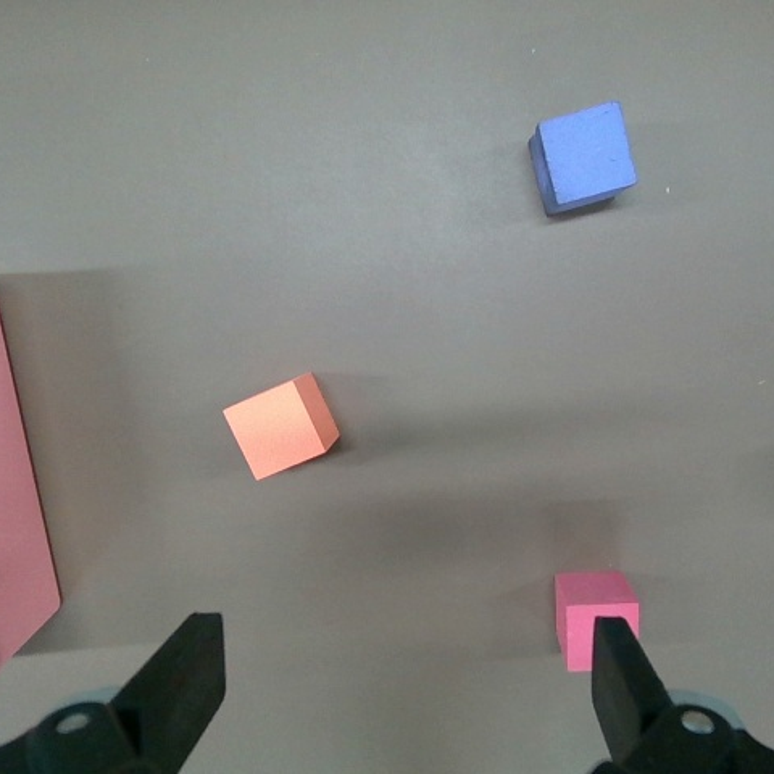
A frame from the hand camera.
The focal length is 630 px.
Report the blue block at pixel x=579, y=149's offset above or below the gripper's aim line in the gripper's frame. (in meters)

0.210 up

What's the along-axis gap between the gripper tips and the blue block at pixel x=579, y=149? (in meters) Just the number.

0.295

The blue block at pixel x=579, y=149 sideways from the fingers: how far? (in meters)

0.101 right

